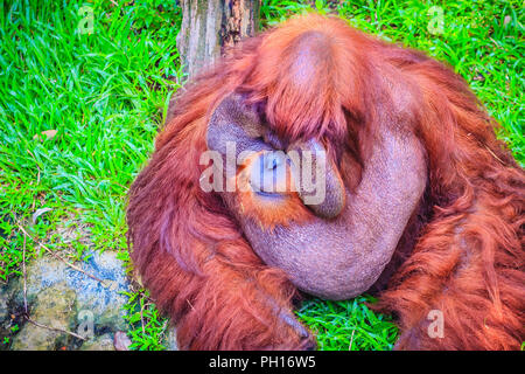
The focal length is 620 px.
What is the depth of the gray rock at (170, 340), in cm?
248.4
